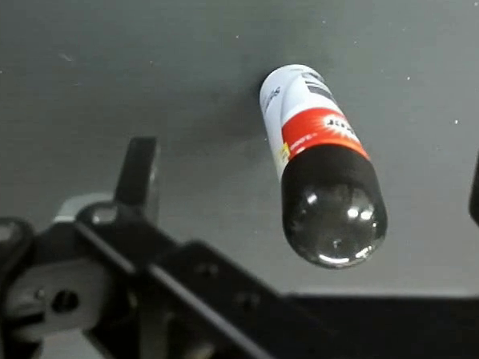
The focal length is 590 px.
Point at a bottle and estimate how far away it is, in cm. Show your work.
Position in the image: (332, 202)
Edges: (278, 173), (367, 156)
Size in the image = √((367 - 278)² + (173 - 156)²) = 91 px
Real size ≈ 4.8 cm
Depth = focal length × real size / size in the image = 590 × 4.8 / 91 = 31.1 cm
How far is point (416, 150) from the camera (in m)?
0.477
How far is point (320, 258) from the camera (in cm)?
29.0
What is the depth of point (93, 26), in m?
0.435
